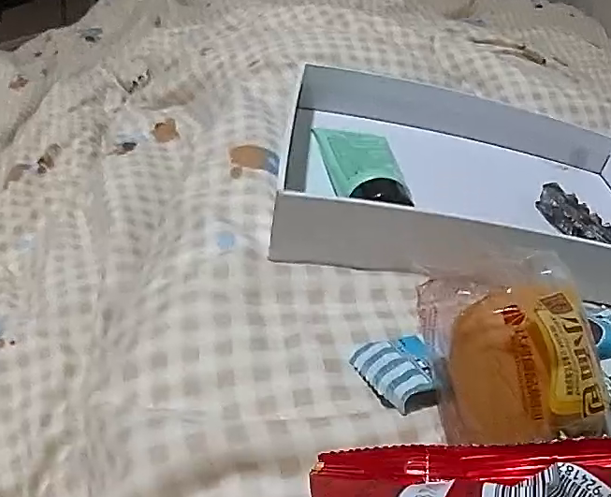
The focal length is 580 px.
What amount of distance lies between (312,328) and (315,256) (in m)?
0.046

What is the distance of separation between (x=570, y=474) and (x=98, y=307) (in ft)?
0.921

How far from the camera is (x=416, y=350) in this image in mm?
218

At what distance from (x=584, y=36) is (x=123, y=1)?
87.7cm

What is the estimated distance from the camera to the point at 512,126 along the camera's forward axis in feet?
1.408

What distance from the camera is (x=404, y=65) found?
0.489 m

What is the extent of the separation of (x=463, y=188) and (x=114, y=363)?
0.241 metres

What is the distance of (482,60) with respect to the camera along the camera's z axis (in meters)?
0.503

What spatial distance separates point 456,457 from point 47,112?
2.099 ft

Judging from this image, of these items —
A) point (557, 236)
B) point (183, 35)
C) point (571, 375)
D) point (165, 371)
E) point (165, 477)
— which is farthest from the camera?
point (183, 35)

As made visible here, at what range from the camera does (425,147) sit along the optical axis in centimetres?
41.0

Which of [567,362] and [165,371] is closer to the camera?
[567,362]

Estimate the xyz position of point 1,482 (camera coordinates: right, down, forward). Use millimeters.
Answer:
(-167, 106, 256)

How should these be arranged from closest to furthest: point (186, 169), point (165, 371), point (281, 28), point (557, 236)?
1. point (165, 371)
2. point (557, 236)
3. point (186, 169)
4. point (281, 28)

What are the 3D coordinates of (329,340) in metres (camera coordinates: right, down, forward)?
(0.010, 0.038, 0.236)

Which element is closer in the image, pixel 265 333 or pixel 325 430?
pixel 325 430

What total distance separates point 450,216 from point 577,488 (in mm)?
170

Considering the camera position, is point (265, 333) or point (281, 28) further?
point (281, 28)

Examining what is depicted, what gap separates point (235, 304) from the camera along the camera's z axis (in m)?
0.249

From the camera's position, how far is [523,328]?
16.8cm

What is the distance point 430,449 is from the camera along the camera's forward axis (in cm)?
12.5

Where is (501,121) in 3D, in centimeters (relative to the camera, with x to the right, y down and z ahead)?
(14.5, -10.5, 42.7)

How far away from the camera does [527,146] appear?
437mm
